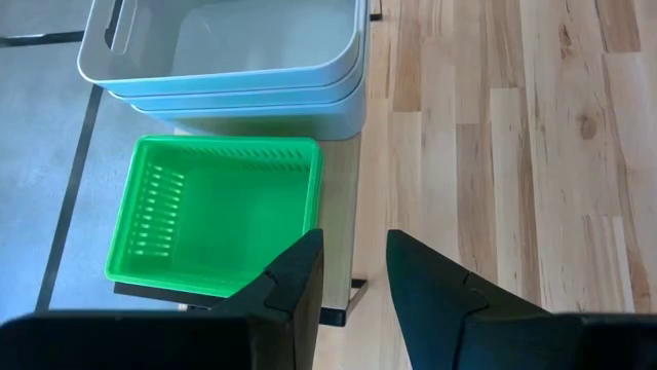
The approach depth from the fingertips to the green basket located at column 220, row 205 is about 189 mm.
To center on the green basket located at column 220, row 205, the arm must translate left.
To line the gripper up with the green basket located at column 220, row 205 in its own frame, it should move 114 mm to the left and 65 mm down.
